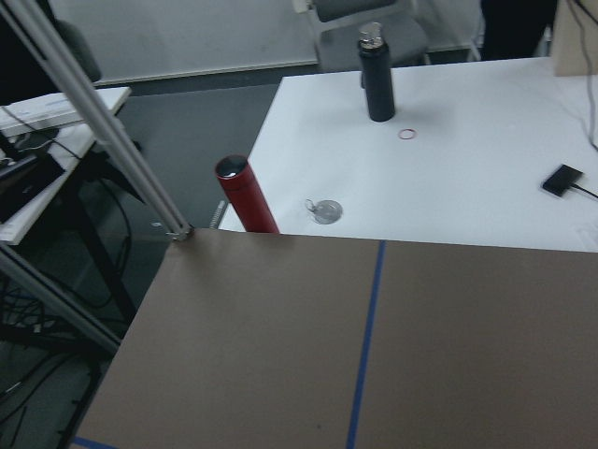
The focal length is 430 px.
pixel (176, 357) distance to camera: 26.8 in
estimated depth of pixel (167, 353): 27.1 in
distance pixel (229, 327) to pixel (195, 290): 4.2 in
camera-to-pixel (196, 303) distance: 29.0 in
